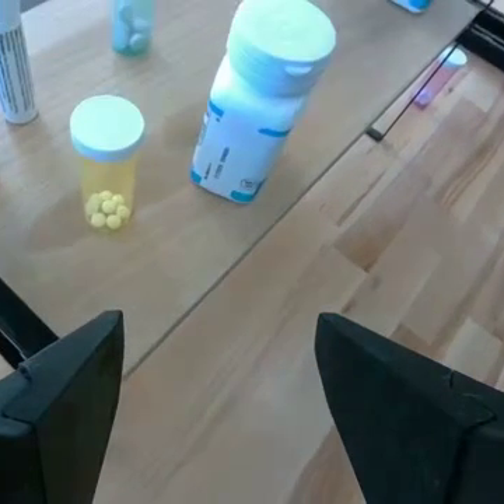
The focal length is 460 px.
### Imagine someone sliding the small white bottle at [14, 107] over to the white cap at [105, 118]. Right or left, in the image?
right

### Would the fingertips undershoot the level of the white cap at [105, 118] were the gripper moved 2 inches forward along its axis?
yes

